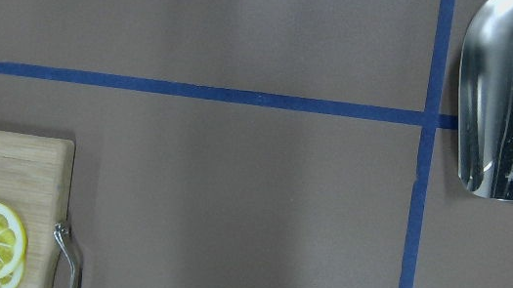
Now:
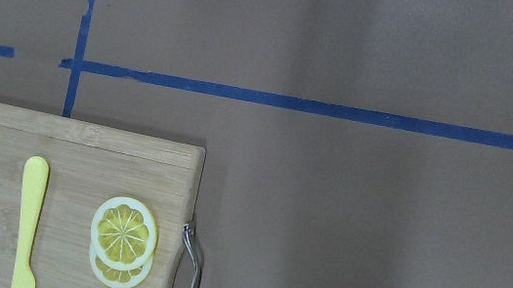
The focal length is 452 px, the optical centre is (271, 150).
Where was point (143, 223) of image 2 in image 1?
[8, 227]
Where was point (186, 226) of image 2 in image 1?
[57, 225]
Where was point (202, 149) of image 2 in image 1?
[70, 142]
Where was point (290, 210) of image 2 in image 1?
[170, 198]
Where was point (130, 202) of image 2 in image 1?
out of view
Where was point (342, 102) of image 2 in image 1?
[214, 84]
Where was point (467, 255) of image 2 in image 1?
[344, 226]
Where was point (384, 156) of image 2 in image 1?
[259, 136]
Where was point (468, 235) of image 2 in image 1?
[344, 207]
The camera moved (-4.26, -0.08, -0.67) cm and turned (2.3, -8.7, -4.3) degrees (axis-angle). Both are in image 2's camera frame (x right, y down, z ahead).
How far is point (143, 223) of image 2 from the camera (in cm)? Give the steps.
Same point in image 1: (8, 227)
Lens distortion: small
Corrected for the turn = (8, 227) rotated by (-2.3, 8.7, 4.3) degrees = (86, 223)
Parallax in x = 86 - 143 = -57 px
Pixels from centre = 86 - 271 = -185 px
Depth = (focal length * move right - pixels from centre * move ahead) / parallax = (452 * (-4.26) - (-185) * (-0.67)) / (-57) = (-1925.52 - 123.95) / (-57) = -2049.47 / (-57) = 36.0 cm
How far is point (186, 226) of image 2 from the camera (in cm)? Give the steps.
Same point in image 1: (57, 225)
Lens distortion: small
Corrected for the turn = (57, 225) rotated by (-2.3, 8.7, 4.3) degrees = (130, 226)
Parallax in x = 130 - 186 = -56 px
Pixels from centre = 130 - 271 = -141 px
Depth = (focal length * move right - pixels from centre * move ahead) / parallax = (452 * (-4.26) - (-141) * (-0.67)) / (-56) = (-1925.52 - 94.47) / (-56) = -2019.99 / (-56) = 36.1 cm
